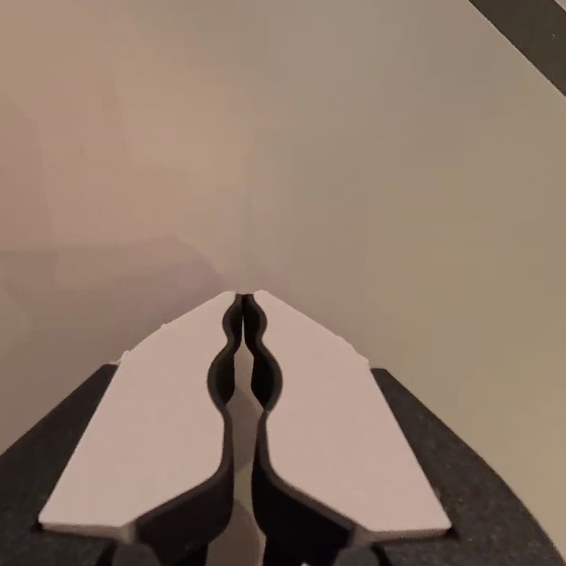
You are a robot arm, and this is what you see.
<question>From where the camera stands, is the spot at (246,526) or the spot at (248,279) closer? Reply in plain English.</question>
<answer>Closer: the spot at (246,526)</answer>
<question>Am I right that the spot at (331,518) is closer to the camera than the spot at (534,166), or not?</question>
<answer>yep</answer>
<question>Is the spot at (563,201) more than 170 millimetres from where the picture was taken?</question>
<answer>yep</answer>
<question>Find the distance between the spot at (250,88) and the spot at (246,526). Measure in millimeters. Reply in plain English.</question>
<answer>About 177 millimetres, straight-line.</answer>
